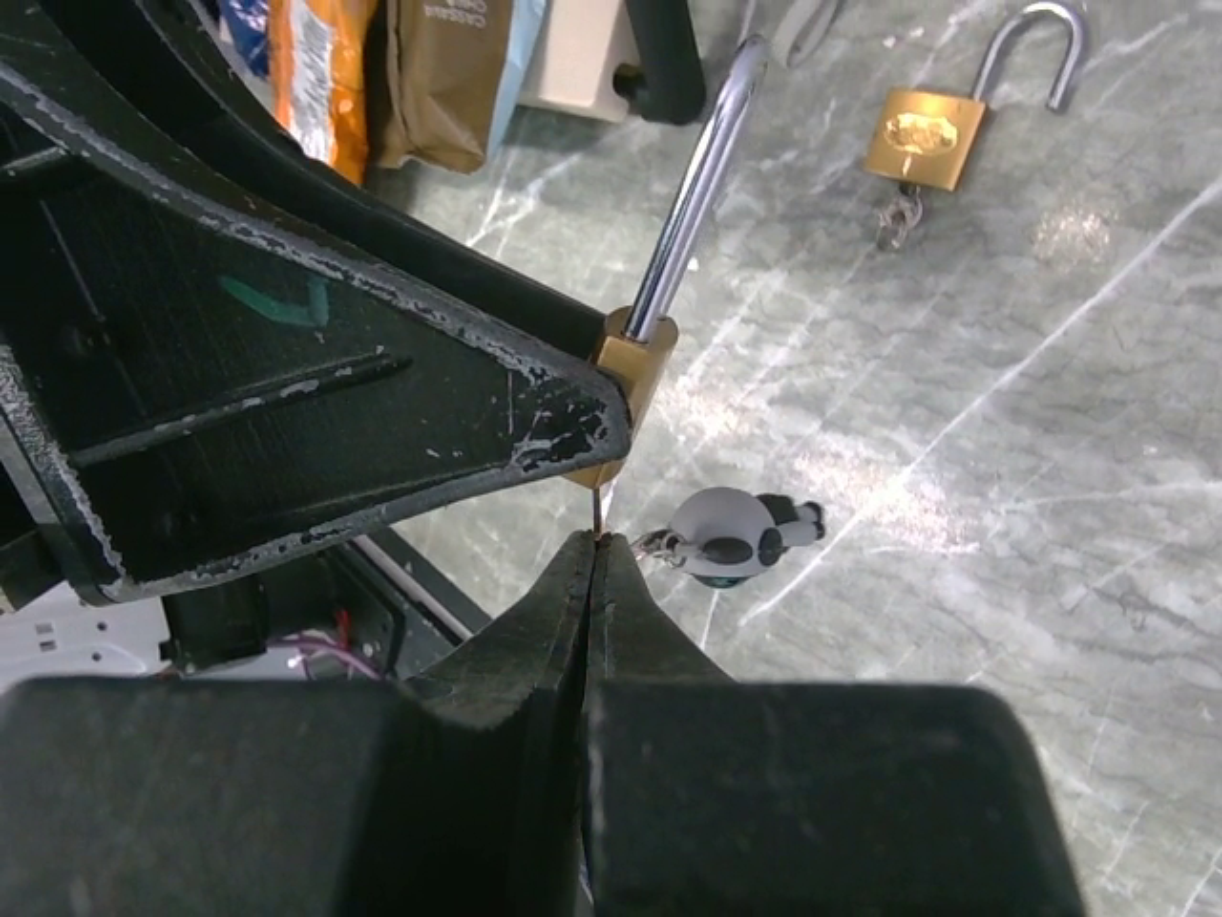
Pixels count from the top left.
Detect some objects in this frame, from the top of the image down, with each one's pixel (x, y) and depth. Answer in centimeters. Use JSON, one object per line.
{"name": "brown snack packet", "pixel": [445, 63], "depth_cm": 36.2}
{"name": "grey cartoon keychain", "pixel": [722, 537], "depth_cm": 18.5}

